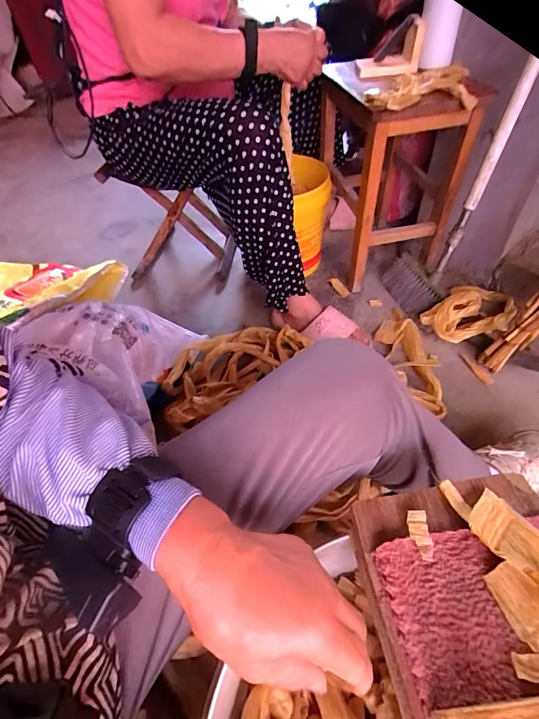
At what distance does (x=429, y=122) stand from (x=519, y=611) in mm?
752

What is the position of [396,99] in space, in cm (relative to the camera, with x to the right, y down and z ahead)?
(22.5, -45.9, 65.9)

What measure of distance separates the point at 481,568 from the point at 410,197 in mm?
1063

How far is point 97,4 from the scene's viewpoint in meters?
0.59

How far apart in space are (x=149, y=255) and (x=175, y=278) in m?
0.10

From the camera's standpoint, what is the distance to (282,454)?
31.3 centimetres

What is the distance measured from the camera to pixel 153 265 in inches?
44.20

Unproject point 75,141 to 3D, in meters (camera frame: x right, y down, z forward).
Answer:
(-0.901, -1.014, 1.736)

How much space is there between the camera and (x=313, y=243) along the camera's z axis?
3.190 ft

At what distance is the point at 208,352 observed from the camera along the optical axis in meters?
0.83

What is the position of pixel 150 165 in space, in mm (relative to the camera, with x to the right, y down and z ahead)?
(-241, -395, 758)

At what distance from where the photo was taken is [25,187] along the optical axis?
5.005ft

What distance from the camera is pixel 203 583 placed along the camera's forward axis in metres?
0.21

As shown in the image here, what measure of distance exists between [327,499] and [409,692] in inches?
14.02

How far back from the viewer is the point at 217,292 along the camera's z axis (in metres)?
1.04

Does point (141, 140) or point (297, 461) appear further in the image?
point (141, 140)

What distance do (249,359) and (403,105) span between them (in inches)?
21.82

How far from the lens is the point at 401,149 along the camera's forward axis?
3.195 feet

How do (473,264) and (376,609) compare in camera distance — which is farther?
(473,264)

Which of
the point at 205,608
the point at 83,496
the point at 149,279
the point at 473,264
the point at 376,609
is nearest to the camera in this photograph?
the point at 205,608

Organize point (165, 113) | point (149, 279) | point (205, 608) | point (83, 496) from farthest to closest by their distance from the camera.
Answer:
point (149, 279), point (165, 113), point (83, 496), point (205, 608)

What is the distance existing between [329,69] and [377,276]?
1.650ft

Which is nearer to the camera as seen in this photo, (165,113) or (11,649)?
(11,649)
